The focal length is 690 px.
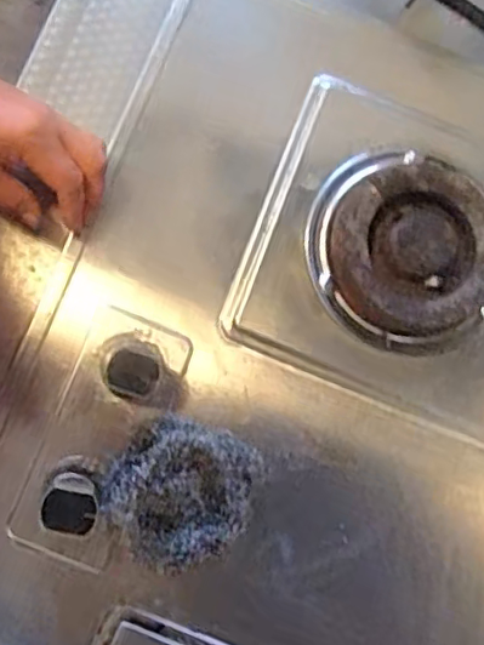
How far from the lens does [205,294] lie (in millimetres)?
497

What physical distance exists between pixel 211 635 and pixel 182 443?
0.423 feet

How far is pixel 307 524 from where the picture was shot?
19.26 inches

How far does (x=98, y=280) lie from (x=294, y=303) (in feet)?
0.46

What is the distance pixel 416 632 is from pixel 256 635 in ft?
0.35

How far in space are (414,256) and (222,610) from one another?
0.26 m

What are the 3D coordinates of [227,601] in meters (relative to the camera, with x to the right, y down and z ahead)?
(-0.012, 0.180, 0.474)

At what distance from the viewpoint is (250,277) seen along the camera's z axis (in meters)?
0.49

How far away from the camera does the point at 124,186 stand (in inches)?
19.38

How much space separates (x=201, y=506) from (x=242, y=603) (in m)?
0.07

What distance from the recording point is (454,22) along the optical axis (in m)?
0.54

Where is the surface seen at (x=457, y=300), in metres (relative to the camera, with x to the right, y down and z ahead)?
(0.142, -0.017, 0.489)

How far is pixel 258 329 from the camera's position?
19.43 inches

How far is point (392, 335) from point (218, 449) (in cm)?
14.5

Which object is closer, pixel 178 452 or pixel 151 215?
pixel 178 452

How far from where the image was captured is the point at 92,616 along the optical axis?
1.480 ft

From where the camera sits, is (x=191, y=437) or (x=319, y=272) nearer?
(x=191, y=437)

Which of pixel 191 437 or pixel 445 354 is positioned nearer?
pixel 191 437

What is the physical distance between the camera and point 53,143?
0.41 m

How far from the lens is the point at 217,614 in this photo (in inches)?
18.52

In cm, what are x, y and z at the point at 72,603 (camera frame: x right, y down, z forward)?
(-11.1, 18.0, 45.5)
